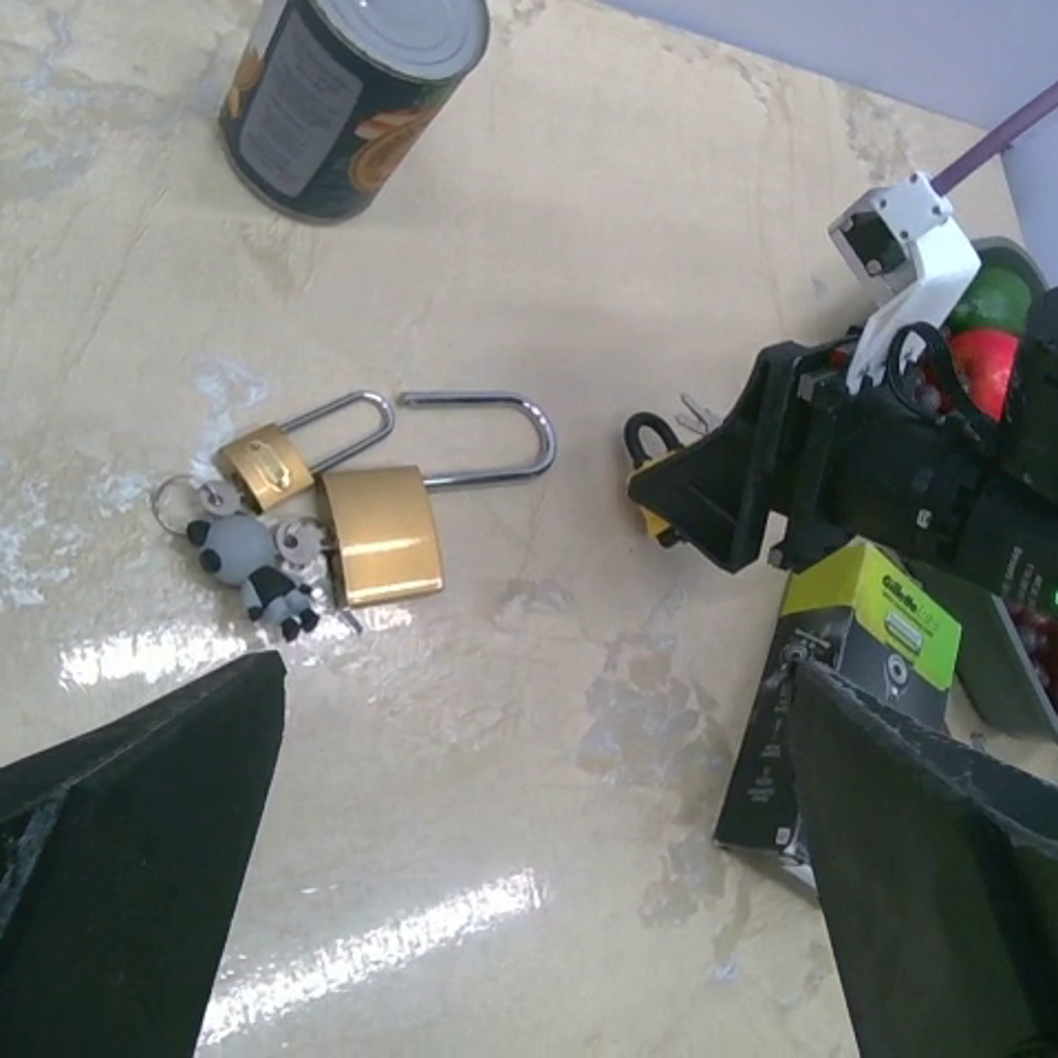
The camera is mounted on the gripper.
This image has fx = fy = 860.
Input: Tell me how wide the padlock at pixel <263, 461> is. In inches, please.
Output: 1.0
